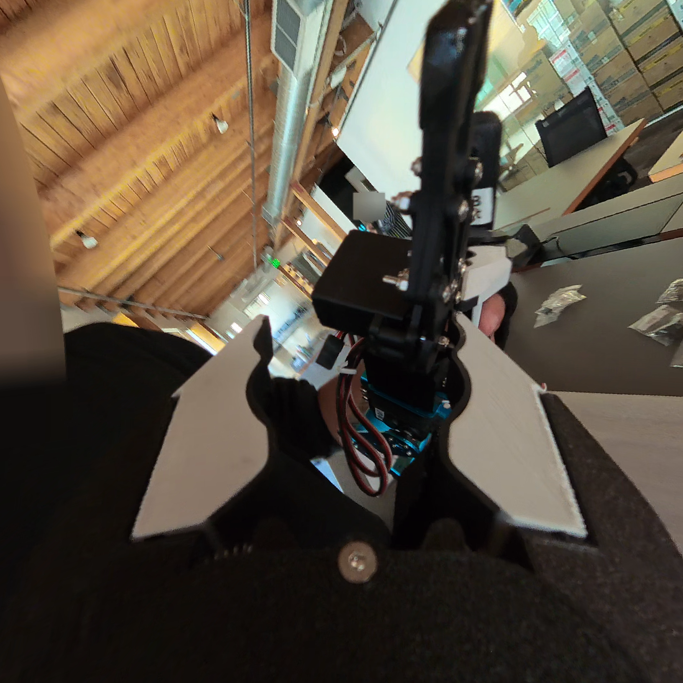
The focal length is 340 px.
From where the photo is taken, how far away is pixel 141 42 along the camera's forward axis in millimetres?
2651

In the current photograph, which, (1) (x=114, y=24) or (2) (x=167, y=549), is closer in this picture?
(2) (x=167, y=549)

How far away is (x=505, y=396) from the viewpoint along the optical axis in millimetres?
86

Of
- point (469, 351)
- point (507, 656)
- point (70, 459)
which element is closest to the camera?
point (507, 656)

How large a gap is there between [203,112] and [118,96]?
694 millimetres

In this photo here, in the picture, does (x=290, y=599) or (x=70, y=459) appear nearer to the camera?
(x=290, y=599)

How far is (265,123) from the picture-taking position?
462.4cm

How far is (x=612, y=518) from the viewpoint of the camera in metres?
0.06

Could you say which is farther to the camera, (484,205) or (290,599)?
(484,205)

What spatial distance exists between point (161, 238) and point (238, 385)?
5.57m

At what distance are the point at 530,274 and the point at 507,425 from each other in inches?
27.33

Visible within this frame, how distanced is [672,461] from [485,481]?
1.025 ft

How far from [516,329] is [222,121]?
4440 millimetres

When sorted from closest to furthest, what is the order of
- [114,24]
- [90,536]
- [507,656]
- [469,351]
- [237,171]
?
1. [507,656]
2. [90,536]
3. [469,351]
4. [114,24]
5. [237,171]

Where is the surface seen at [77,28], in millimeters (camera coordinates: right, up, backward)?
(-1495, 1783, -2056)

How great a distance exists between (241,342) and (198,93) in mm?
4163

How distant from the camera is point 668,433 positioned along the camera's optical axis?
27.1 centimetres

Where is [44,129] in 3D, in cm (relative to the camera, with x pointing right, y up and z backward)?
(-214.3, 153.6, -262.3)

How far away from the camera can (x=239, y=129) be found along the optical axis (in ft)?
14.81

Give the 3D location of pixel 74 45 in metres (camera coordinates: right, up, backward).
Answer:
(-1.511, 1.687, -2.057)

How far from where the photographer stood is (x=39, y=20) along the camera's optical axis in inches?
79.23

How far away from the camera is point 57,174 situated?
3.05 metres

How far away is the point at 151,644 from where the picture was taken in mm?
44
